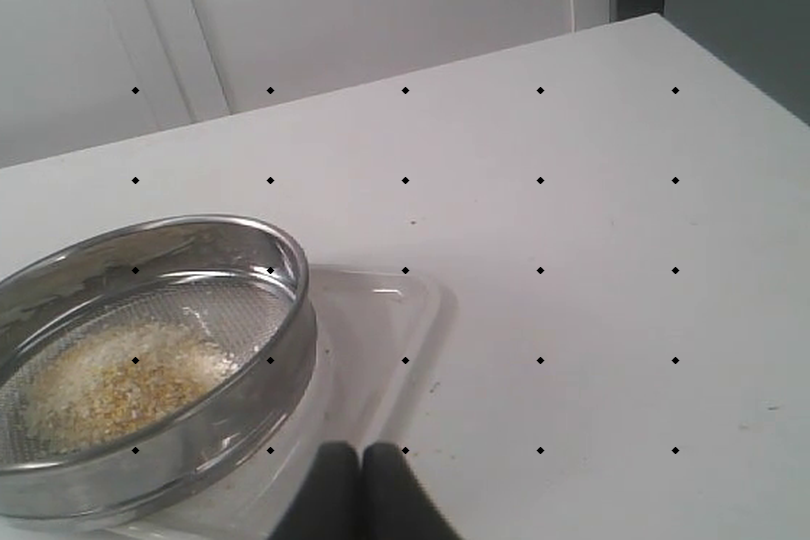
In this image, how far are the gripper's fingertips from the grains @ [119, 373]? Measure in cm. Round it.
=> Around 27 cm.
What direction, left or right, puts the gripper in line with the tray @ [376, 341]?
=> Right.
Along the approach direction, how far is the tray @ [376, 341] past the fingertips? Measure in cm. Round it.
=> Around 25 cm.
